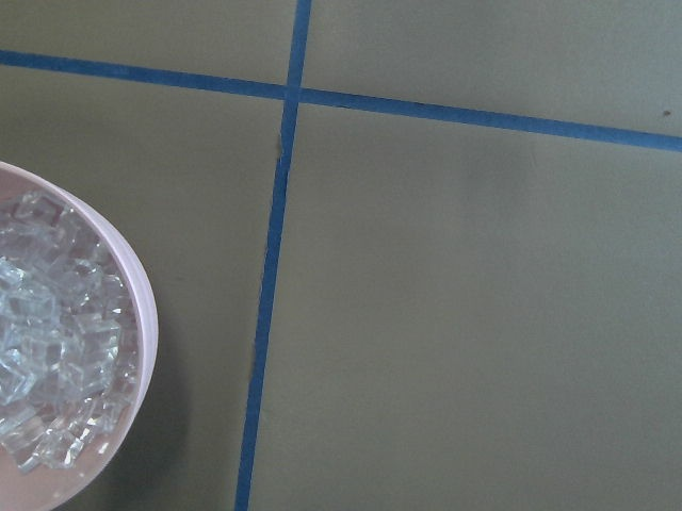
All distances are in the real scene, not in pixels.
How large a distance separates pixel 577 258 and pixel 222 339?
260 mm

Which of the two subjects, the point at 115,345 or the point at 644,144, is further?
the point at 644,144

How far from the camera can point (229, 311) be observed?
0.353 meters

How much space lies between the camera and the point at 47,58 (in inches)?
13.51

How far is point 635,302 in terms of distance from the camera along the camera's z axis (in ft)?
1.157

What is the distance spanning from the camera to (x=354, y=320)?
354mm

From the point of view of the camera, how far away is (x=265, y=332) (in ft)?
1.163

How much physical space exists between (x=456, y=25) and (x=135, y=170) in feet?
0.807

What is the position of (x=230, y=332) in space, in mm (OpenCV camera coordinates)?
(-80, 57, 354)

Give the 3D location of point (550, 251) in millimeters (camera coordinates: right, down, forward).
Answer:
(148, -1, 350)

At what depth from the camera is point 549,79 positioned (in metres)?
0.343

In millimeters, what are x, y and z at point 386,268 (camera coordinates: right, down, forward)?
(31, 11, 352)

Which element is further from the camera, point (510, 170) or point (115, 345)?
point (510, 170)

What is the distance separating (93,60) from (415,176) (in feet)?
0.785

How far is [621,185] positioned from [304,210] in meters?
0.225

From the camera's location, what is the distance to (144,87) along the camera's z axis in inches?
13.55

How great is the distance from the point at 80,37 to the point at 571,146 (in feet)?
1.153

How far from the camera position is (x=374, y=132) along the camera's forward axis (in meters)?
0.346

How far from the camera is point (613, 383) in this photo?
35.6 cm

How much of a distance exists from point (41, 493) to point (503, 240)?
0.334m
